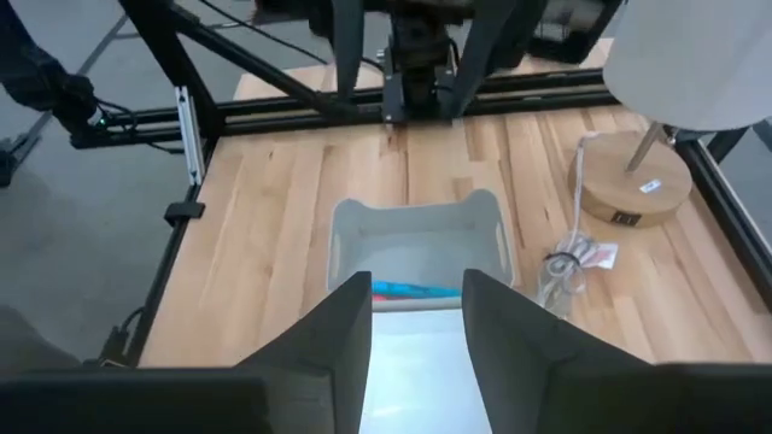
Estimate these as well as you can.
1. Could you estimate how far the white tray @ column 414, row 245 is from the fingertips of the gripper? Measure in meters. Leave out the unit.
0.407
